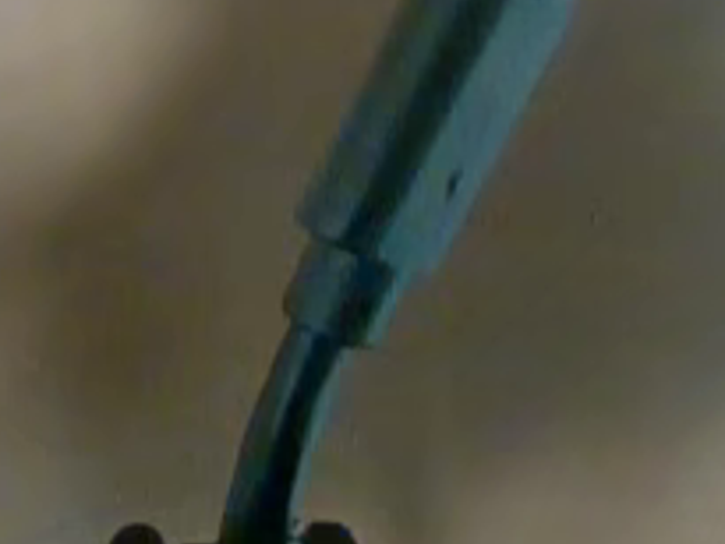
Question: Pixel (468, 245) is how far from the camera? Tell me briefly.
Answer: The estimated depth of pixel (468, 245) from the camera is 124mm.

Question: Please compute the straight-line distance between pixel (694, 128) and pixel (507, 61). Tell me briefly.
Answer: Going straight from pixel (694, 128) to pixel (507, 61) covers 55mm.

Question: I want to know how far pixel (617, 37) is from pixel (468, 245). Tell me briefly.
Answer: The vector from pixel (617, 37) to pixel (468, 245) has a length of 26mm.

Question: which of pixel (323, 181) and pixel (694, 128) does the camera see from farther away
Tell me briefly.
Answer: When pixel (323, 181) and pixel (694, 128) are compared by camera distance, the farther is pixel (694, 128).

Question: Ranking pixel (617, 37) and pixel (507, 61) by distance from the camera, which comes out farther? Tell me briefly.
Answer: Seen from the camera, of pixel (617, 37) and pixel (507, 61) the further one is pixel (617, 37).

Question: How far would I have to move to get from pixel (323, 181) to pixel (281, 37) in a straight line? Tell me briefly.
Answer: The distance separating pixel (323, 181) and pixel (281, 37) is roughly 25mm.

